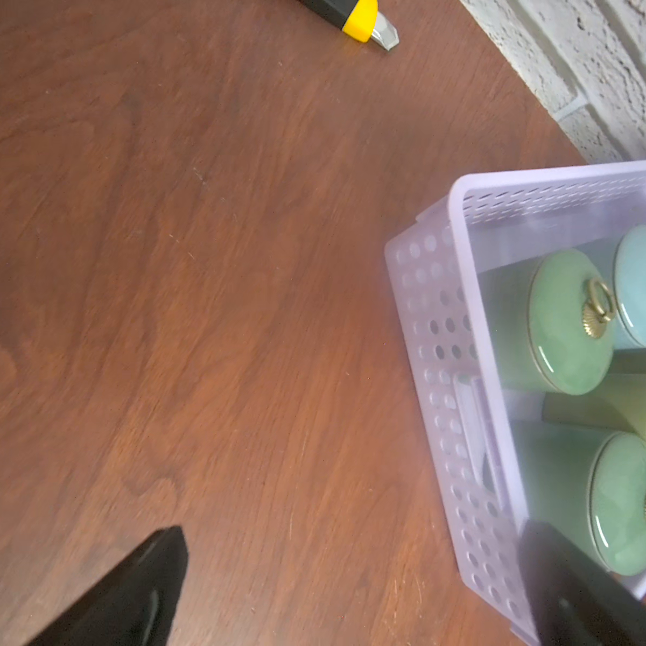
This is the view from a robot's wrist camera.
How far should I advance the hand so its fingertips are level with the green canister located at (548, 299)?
5.6 inches
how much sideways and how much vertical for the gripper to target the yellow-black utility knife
right 0.5 inches; up 6.0 inches
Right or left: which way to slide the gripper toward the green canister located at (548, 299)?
right
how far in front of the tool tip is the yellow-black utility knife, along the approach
10.0 inches
